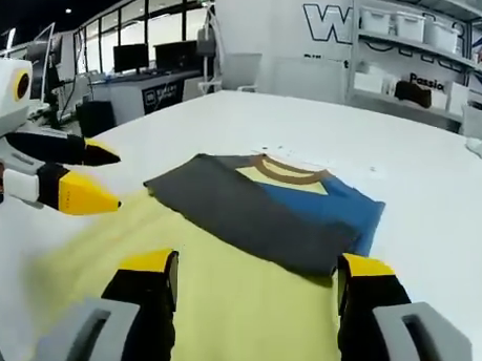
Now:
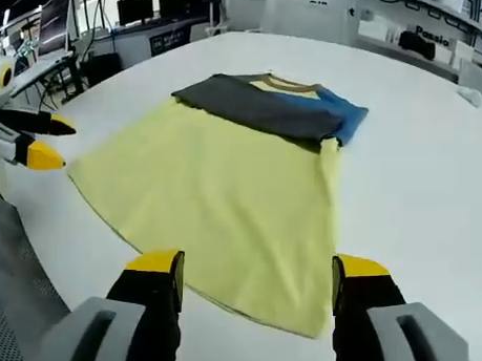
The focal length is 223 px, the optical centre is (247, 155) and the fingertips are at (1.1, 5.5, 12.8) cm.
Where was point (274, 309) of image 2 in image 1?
out of view
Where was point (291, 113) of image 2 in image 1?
[293, 226]
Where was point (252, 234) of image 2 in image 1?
out of view
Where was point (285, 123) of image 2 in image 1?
[285, 243]
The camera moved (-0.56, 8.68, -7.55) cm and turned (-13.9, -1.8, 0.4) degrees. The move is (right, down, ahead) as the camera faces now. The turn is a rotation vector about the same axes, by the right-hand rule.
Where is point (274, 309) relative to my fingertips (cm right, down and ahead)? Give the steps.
Same point in image 1: out of view, so can't triangulate
Estimated depth ≈ 13.6 cm
Right of the camera ≈ 2.0 cm
Down from the camera ≈ 11.5 cm
Offset = (right, down, depth) − fingertips = (2.0, 11.5, 13.6) − (1.1, 5.5, 12.8) = (0.9, 6.0, 0.8) cm
Would closing now pinch that exact spot? no
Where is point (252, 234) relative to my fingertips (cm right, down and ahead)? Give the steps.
Same point in image 1: out of view, so can't triangulate
Estimated depth ≈ 19.0 cm
Right of the camera ≈ 0.4 cm
Down from the camera ≈ 7.1 cm
Offset = (right, down, depth) − fingertips = (0.4, 7.1, 19.0) − (1.1, 5.5, 12.8) = (-0.7, 1.6, 6.2) cm
Would closing now pinch that exact spot? no
